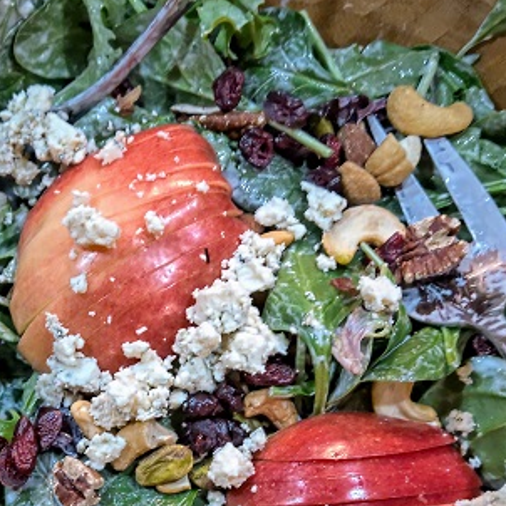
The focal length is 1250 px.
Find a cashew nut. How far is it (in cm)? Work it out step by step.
Position in the image: (359, 230)
Edges: (324, 248), (394, 215)
Apparent size = sqrt((394 - 324)^2 + (248 - 215)^2) = 77 px
Actual size ≈ 2.2 cm
Distance from the camera = focal length * actual size / apparent size = 1250 * 2.2 / 77 = 35.7 cm
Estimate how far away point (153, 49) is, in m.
0.373
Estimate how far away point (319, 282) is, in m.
0.351
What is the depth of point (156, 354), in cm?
34.6
